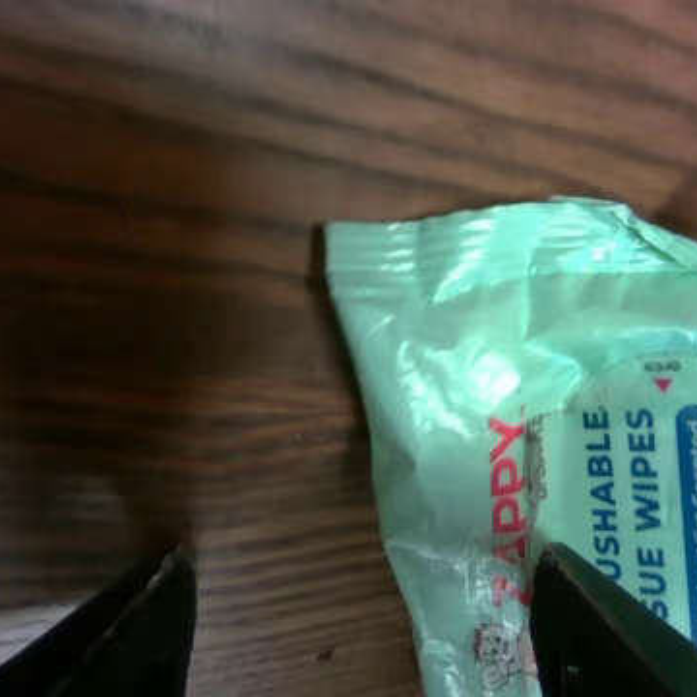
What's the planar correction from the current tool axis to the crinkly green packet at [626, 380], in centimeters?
right: 4.3, up: 2.4
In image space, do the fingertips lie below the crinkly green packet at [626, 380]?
yes
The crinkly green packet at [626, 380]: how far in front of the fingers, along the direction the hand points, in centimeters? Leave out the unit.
1.8
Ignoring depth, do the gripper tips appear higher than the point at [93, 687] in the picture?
yes
